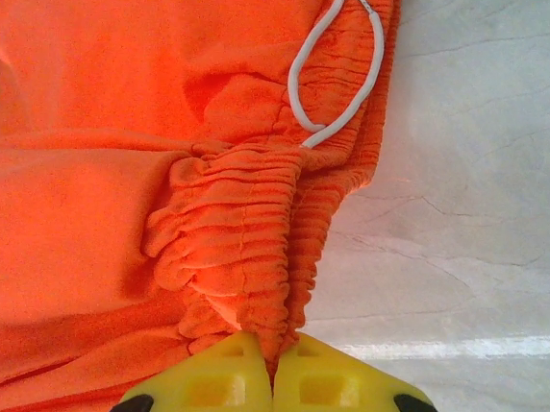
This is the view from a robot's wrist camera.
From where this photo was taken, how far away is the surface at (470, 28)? The camera is 7.9 inches from the surface at (470, 28).
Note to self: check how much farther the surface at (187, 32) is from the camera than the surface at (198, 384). Roughly 7.4 inches.
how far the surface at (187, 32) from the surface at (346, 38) It comes to 4.6 inches.
